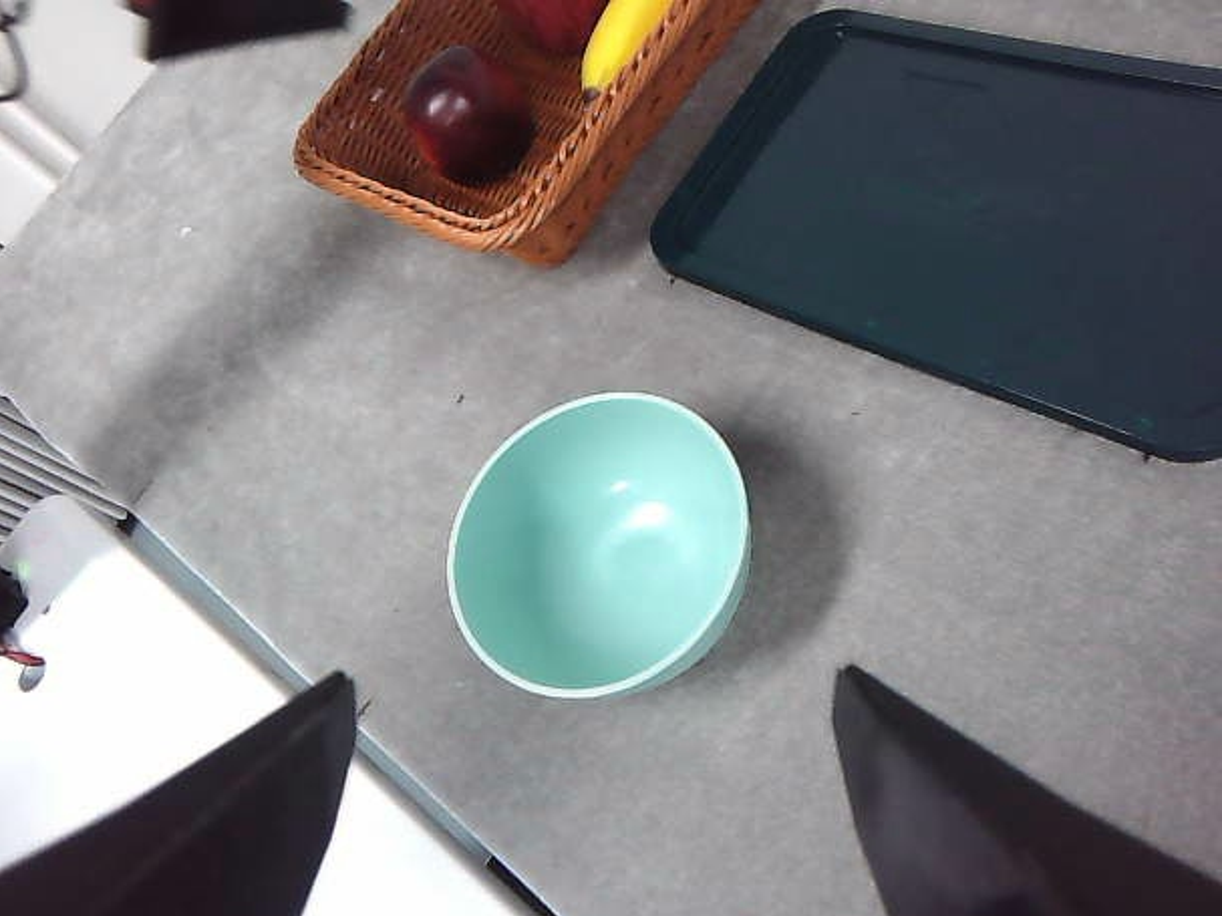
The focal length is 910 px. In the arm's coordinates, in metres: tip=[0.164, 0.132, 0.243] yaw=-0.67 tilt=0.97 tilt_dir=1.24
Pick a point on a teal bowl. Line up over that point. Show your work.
Teal bowl: pixel (598, 548)
Spot straight below the gripper: (881, 882)
Offset right in the picture ≈ -0.093 m
Offset up in the picture ≈ 0.129 m
Picture right, in the arm's axes = (cos(yaw), sin(yaw)) = (cos(-0.67), sin(-0.67)) = (0.784, -0.621)
Picture up, in the arm's axes = (-sin(yaw), cos(yaw)) = (0.621, 0.784)
Move = offset right × picture right + offset up × picture up = -0.093 × (0.784, -0.621) + 0.129 × (0.621, 0.784) = (0.007, 0.159) m
Target = tip + move = (0.164, 0.132) + (0.007, 0.159) = (0.171, 0.291) m
Distance to move = √(0.007² + 0.159²) = 0.159 m
Lined up to begin with (within 0.02 m)? 0.159 ≥ 0.02, so no
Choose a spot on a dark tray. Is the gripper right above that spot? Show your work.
Dark tray: pixel (987, 210)
Spot straight below the gripper: (881, 882)
Offset right in the picture ≈ 0.082 m
Offset up in the picture ≈ 0.254 m
Picture right, in the arm's axes = (cos(yaw), sin(yaw)) = (cos(-0.67), sin(-0.67)) = (0.784, -0.621)
Picture up, in the arm's axes = (-sin(yaw), cos(yaw)) = (0.621, 0.784)
Move = offset right × picture right + offset up × picture up = 0.082 × (0.784, -0.621) + 0.254 × (0.621, 0.784) = (0.222, 0.148) m
Target = tip + move = (0.164, 0.132) + (0.222, 0.148) = (0.386, 0.280) m
Distance to move = √(0.222² + 0.148²) = 0.267 m
Lined up (within 0.02 m)? 0.267 ≥ 0.02, so no
